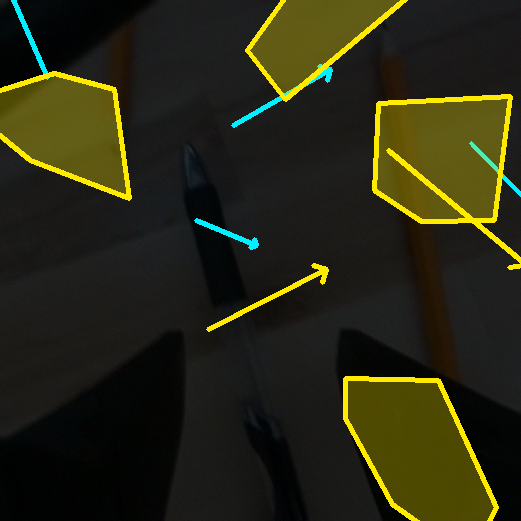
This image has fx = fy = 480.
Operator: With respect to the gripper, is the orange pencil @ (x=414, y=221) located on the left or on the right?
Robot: right
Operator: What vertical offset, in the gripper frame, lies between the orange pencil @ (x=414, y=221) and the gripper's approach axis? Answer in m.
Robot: up: 0.017 metres
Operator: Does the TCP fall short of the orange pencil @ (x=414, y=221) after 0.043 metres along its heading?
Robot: yes
